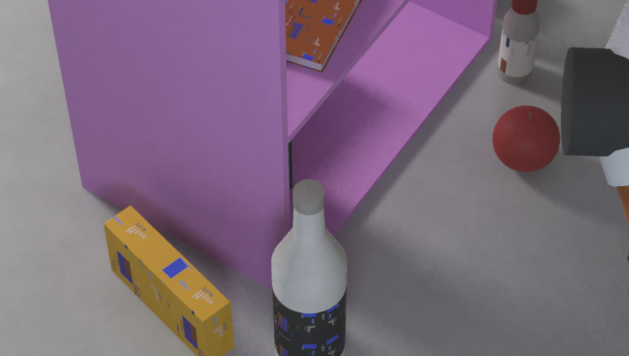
Prompt: Tell which is farther away: point column 319, row 38 or the bottle @ column 518, row 42.
A. the bottle @ column 518, row 42 B. point column 319, row 38
Response: A. the bottle @ column 518, row 42

Prompt: So how far away from us is point column 262, row 256 in this picture?
A. 1.81 m B. 0.91 m C. 3.60 m
Response: A. 1.81 m

Prompt: Point column 395, row 121 is how far from the camera?
A. 4.32 m B. 20.24 m C. 1.99 m D. 9.35 m
Response: C. 1.99 m

Prompt: Need depth of the box @ column 169, row 285 from the camera.
A. 1.75 m B. 0.89 m
Response: A. 1.75 m

